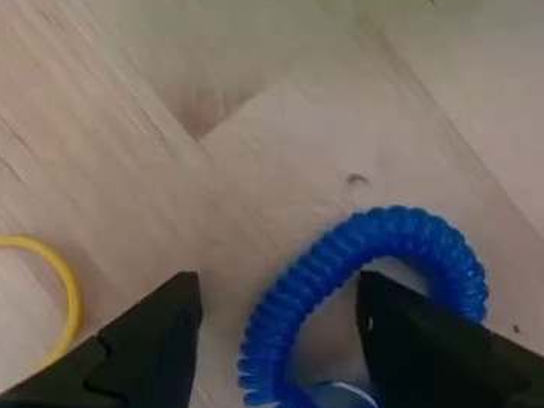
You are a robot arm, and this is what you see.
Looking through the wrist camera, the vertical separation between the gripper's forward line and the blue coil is 1.7 centimeters up.
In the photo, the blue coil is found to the right of the gripper.
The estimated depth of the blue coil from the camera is 9.8 centimeters.
